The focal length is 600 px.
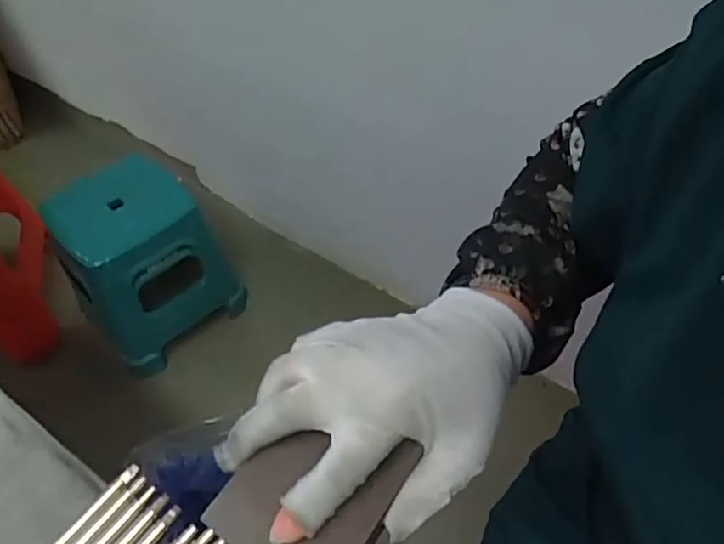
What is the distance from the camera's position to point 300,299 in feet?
4.669

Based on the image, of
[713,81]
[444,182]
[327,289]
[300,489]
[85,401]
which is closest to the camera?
[713,81]

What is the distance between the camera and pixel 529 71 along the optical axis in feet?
2.944

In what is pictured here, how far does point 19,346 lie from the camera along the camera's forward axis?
118.0 centimetres

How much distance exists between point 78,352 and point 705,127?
121.0cm

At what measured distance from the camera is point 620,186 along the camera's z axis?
287 mm

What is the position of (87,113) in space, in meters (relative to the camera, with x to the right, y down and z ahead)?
(-0.790, -0.457, 1.744)

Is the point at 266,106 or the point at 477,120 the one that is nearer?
the point at 477,120

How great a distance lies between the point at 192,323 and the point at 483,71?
75.6 centimetres

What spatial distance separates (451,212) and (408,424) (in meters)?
0.882

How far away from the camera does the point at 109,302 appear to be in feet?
3.675

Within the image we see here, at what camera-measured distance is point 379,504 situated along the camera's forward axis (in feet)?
0.872

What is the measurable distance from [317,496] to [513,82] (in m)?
0.799

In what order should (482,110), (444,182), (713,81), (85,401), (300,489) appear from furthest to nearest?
(85,401), (444,182), (482,110), (300,489), (713,81)

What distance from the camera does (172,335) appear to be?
3.949 feet

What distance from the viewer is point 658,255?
265mm

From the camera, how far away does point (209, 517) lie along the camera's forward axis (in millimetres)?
276

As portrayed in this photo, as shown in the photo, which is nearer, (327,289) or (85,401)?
(85,401)

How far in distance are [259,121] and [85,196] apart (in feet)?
1.178

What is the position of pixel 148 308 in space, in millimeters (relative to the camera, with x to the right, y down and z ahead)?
(-402, 70, 1138)

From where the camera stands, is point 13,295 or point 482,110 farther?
point 13,295

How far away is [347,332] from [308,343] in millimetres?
19

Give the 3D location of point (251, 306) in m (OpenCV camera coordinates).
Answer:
(-0.246, 0.077, 1.350)
